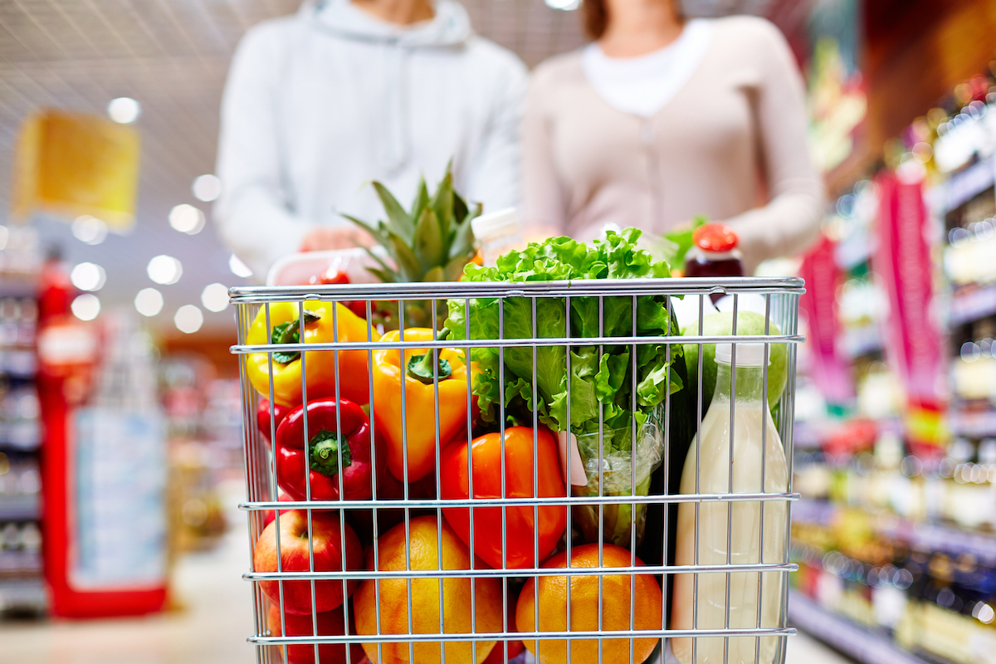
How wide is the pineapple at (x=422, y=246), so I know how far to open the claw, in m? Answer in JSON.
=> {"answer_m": 0.115}
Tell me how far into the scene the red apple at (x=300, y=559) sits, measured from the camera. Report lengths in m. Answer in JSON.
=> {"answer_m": 0.898}
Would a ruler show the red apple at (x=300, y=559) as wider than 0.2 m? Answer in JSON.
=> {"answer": false}
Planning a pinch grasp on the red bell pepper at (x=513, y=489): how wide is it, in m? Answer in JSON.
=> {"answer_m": 0.089}
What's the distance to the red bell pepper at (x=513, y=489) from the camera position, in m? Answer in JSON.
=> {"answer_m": 0.889}
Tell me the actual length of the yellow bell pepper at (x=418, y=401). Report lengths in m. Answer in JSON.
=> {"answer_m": 0.113}
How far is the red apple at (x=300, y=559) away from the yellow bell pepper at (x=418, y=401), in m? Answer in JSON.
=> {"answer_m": 0.141}
